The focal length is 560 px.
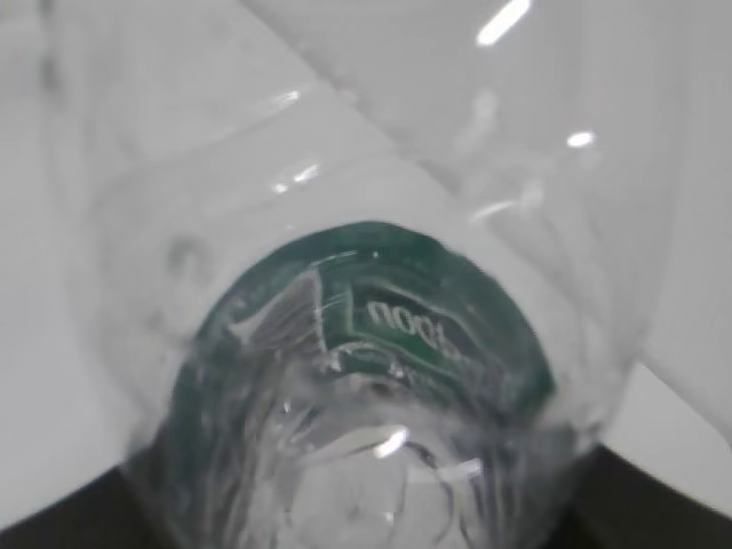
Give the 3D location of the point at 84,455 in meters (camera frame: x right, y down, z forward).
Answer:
(-0.144, 0.102, 0.286)

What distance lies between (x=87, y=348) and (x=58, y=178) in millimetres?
120

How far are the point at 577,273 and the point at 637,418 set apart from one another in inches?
5.50

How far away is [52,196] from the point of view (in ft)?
1.169

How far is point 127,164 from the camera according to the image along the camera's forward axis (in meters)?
0.397

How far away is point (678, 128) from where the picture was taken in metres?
0.417

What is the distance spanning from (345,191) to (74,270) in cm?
22.6

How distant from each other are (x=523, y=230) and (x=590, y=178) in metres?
0.082

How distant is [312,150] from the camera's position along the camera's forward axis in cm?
50.2

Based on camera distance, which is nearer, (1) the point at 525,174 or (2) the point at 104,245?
(2) the point at 104,245

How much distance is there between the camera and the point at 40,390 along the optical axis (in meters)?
0.293

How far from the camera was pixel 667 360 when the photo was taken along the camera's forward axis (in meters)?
0.530

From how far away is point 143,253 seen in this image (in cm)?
35.4

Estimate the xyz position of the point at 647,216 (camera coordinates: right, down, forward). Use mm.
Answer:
(230, -31, 466)

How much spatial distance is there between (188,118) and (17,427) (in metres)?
0.261

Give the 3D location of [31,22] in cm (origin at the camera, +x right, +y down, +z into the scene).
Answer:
(-25.2, -17.3, 42.3)

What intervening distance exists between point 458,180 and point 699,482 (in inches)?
13.67

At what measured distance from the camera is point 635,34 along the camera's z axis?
0.397 metres

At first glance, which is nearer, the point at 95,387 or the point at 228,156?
the point at 95,387

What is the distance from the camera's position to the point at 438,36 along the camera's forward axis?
47.2 centimetres

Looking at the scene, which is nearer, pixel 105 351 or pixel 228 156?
pixel 105 351
